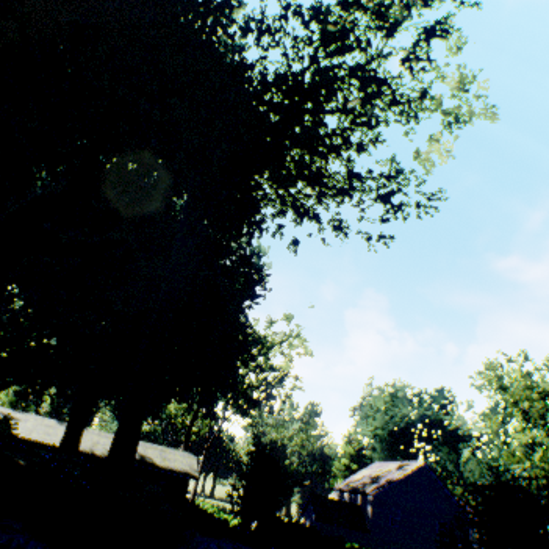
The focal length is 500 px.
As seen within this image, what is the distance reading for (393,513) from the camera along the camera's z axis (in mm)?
62237

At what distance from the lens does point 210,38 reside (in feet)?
78.3

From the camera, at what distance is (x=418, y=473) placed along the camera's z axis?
5447 cm

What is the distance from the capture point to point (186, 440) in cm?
5765

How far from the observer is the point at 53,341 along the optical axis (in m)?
44.4

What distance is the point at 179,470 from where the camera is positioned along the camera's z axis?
44655 millimetres

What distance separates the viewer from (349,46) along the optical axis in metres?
16.0

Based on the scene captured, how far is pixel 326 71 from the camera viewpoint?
568 inches

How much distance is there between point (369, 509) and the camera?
2045 inches

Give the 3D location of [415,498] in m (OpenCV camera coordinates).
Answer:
(14.04, 23.08, 53.46)
